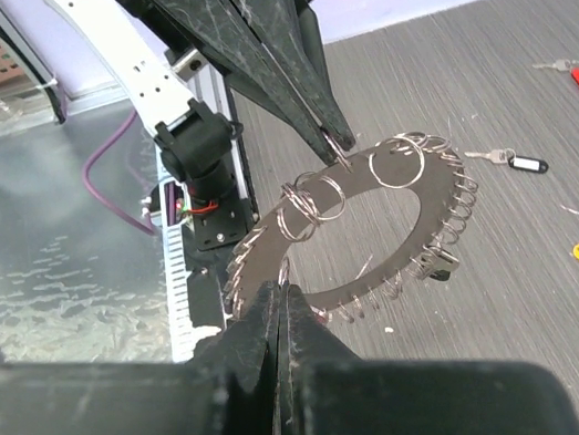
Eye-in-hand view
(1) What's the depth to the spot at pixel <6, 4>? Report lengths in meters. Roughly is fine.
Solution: 0.65 m
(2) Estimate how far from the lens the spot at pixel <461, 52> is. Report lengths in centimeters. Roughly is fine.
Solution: 70 cm
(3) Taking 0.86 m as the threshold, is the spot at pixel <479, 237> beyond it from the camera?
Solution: no
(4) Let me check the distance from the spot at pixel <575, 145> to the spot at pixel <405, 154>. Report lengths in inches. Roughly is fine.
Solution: 20 in
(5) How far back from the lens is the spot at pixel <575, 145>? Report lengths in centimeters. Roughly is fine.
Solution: 58 cm
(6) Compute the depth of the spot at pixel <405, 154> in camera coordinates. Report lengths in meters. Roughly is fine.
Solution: 0.18 m
